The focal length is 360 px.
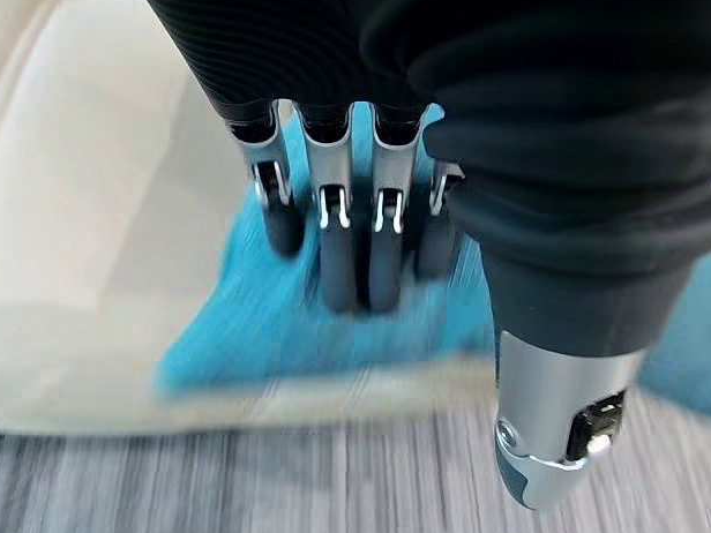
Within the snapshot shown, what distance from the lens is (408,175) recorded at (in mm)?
117

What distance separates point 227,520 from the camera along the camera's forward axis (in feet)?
1.715

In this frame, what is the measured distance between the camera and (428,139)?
7.0cm

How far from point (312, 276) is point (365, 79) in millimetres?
74

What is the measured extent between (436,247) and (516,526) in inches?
34.25

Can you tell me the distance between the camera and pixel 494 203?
61mm

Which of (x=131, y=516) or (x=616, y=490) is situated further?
(x=616, y=490)

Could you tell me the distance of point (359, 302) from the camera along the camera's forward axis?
12.2 cm

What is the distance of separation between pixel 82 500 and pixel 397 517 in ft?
1.709

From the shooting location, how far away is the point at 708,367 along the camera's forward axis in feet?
0.561

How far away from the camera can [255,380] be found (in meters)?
0.139

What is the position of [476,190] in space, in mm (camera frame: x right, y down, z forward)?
(21, -13, 64)

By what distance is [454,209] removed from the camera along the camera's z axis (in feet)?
0.231

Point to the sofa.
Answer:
(102, 211)

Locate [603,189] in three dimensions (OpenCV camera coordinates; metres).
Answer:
(0.033, -0.010, 0.049)

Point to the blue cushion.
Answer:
(257, 328)

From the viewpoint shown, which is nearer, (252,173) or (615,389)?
(615,389)

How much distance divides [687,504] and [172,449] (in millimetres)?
983

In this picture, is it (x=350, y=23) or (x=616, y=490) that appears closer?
(x=350, y=23)
